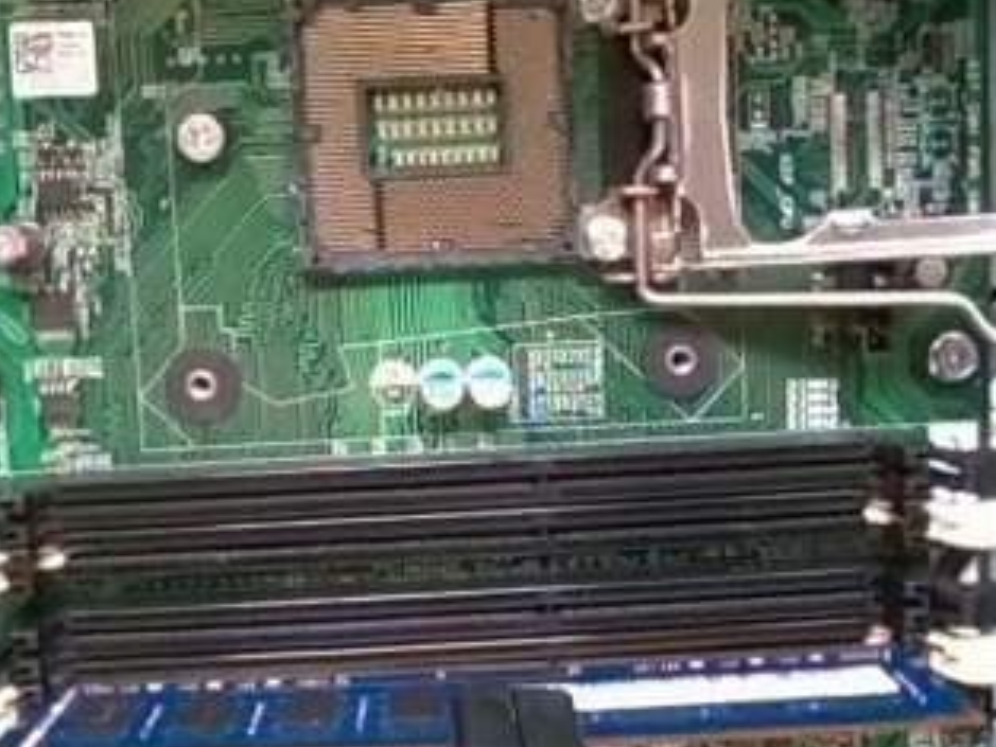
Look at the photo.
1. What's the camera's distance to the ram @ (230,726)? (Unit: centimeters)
Depth: 18.5 centimeters.
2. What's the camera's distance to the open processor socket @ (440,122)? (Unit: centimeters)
Depth: 19.3 centimeters.
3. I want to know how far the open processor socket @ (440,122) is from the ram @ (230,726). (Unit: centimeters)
That's roughly 9.6 centimeters.
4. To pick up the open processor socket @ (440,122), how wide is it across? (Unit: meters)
The open processor socket @ (440,122): about 0.039 meters.
